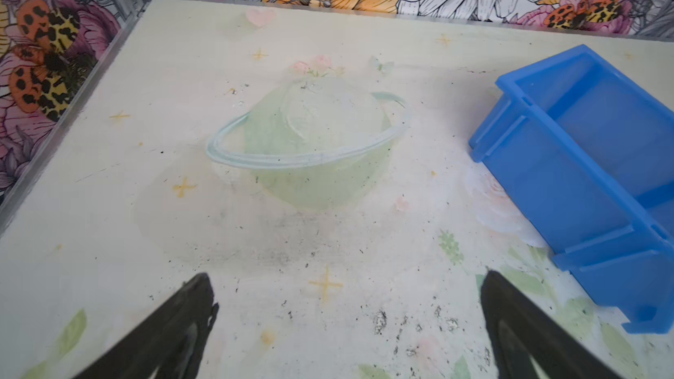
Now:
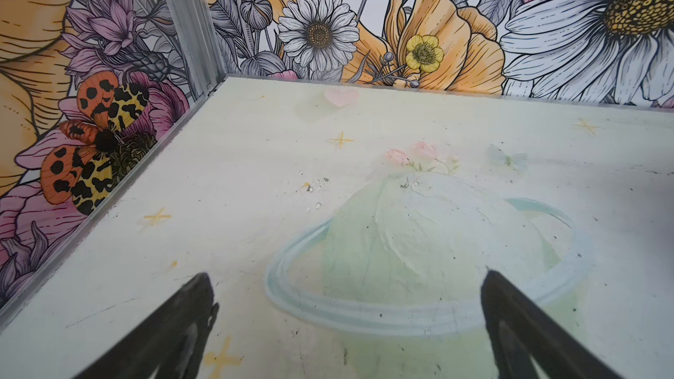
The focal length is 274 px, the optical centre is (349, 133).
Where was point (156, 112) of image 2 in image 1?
[90, 33]
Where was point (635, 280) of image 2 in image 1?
[428, 133]
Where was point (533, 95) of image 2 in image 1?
[420, 14]
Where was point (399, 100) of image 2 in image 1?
[309, 20]
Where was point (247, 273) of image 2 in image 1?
[193, 145]
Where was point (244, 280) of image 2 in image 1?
[192, 149]
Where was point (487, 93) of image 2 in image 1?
[386, 12]
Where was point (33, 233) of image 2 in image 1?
[19, 134]
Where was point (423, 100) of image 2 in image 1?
[329, 20]
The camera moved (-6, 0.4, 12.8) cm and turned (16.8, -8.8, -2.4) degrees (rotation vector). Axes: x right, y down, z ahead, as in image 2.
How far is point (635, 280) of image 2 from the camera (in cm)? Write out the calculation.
In image 1: (428, 133)
Lens distortion: small, but non-square pixels can throw off triangulation
Estimated depth ~ 21.5 cm
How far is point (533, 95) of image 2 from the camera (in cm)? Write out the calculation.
In image 1: (420, 14)
Lens distortion: small, but non-square pixels can throw off triangulation
Estimated depth ~ 44.7 cm
